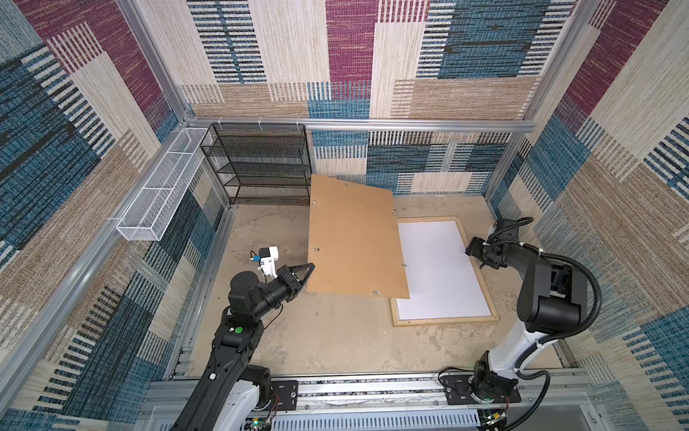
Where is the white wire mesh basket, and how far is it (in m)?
(148, 214), 0.720 m
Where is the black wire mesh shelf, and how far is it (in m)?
(244, 154), 1.083 m
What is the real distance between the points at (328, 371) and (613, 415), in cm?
75.4
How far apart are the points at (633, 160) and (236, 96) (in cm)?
109.6
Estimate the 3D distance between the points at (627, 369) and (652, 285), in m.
0.23
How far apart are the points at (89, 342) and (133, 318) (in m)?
0.13
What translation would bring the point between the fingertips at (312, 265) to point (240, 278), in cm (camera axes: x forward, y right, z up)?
-15.8, -13.2, -0.4
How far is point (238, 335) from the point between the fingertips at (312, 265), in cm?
25.0
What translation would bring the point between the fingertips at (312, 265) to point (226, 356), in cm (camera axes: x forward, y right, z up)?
-21.4, -13.8, -14.3
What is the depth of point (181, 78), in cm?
85.6
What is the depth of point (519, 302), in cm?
55.2
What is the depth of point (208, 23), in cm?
74.2
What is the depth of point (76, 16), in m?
0.58
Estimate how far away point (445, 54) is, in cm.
81.7
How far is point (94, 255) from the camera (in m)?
0.58
